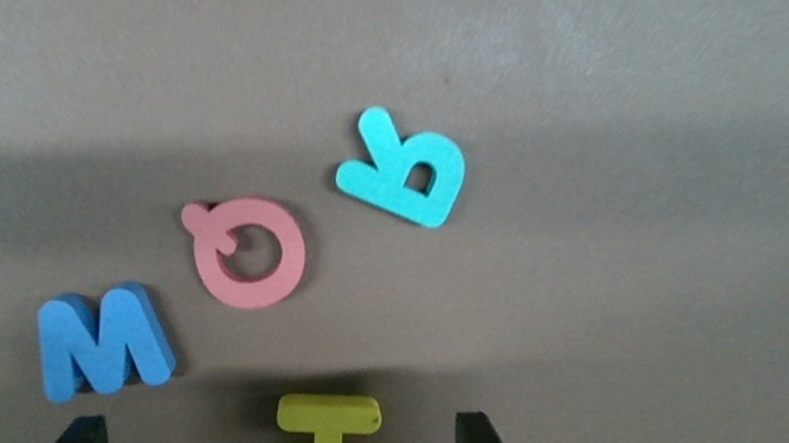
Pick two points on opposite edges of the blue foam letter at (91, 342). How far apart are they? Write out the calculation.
Real size: about 3.6 cm
Edge pixels: (42, 351), (162, 330)
Apparent size = sqrt((162 - 42)^2 + (351 - 330)^2) = 122 px
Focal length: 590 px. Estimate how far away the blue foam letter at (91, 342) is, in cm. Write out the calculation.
Distance = focal length * real size / apparent size = 590 * 3.6 / 122 = 17.4 cm
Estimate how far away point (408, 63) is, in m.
0.171
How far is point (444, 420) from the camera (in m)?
0.186
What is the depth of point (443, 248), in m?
0.179
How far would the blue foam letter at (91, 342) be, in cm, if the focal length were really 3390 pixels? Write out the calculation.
Distance = focal length * real size / apparent size = 3390 * 3.6 / 122 = 100.0 cm
